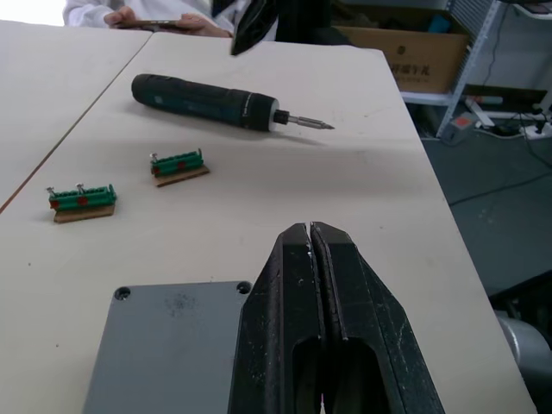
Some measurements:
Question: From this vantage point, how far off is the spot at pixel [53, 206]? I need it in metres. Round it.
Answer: approximately 0.26 metres

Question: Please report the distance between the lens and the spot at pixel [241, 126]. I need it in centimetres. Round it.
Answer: approximately 37 centimetres

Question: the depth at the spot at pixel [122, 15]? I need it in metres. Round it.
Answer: approximately 0.79 metres

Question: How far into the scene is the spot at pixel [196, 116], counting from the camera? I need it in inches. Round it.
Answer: approximately 15 inches

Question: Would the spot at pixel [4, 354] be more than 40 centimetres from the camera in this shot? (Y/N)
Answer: N

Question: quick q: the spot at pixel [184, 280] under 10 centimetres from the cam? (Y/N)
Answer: N

